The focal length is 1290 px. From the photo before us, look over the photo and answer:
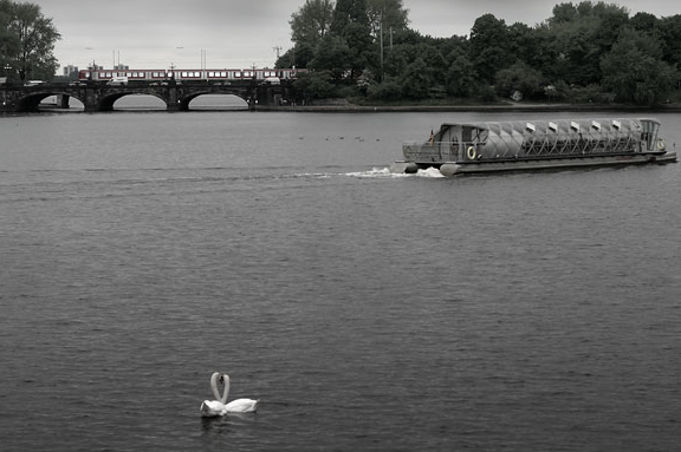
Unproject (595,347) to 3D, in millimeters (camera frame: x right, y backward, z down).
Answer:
(10244, -51709, 4899)

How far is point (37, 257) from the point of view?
7449cm

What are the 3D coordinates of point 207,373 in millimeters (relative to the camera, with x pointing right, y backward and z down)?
(-4969, -48554, 5527)

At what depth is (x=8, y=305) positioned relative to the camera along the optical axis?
61089 mm

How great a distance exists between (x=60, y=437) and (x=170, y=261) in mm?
31393

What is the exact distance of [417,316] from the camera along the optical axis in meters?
57.7

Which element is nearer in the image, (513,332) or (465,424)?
(465,424)

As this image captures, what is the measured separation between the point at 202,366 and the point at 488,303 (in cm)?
1619

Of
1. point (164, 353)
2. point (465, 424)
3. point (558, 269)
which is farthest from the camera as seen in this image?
point (558, 269)

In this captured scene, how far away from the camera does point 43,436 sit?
4208 cm

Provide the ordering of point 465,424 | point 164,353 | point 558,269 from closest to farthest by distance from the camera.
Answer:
1. point 465,424
2. point 164,353
3. point 558,269

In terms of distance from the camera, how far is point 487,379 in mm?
47275

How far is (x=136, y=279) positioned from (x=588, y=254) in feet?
84.3

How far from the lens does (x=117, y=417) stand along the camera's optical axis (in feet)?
143

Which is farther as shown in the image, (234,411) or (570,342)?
(570,342)

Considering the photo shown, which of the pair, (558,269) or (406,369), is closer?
(406,369)

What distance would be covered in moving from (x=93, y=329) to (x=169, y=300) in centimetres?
639

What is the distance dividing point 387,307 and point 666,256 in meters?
21.3

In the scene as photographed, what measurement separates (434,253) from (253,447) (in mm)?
36033

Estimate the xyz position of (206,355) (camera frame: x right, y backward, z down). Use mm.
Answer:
(-5269, -51033, 5112)

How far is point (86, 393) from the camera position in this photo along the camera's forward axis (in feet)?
152

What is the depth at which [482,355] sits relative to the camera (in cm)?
5049

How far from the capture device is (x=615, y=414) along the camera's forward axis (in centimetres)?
4337
